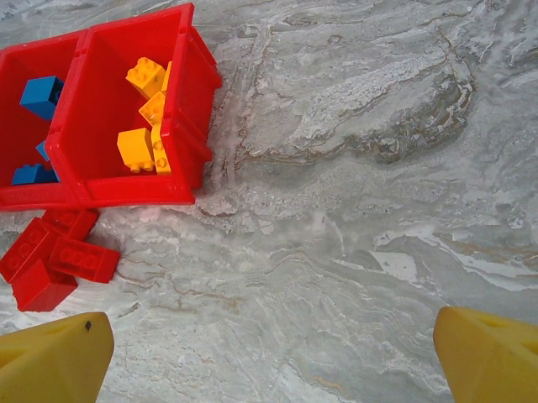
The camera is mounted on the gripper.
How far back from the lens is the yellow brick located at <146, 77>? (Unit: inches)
13.3 in
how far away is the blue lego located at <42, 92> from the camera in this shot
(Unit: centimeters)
34.1 cm
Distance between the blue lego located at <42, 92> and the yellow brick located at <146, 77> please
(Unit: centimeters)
11.2 cm
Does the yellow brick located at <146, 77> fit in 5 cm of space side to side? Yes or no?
yes
